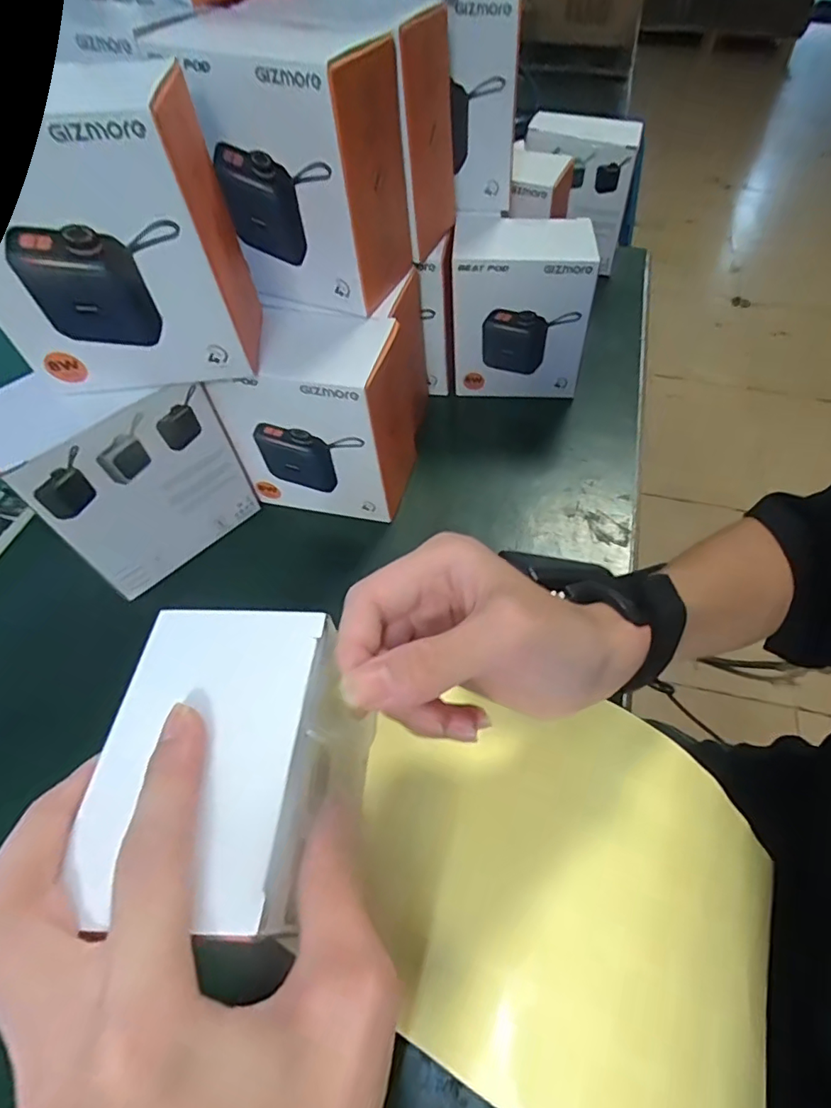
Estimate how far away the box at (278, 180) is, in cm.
28.7
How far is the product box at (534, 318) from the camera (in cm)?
41.6
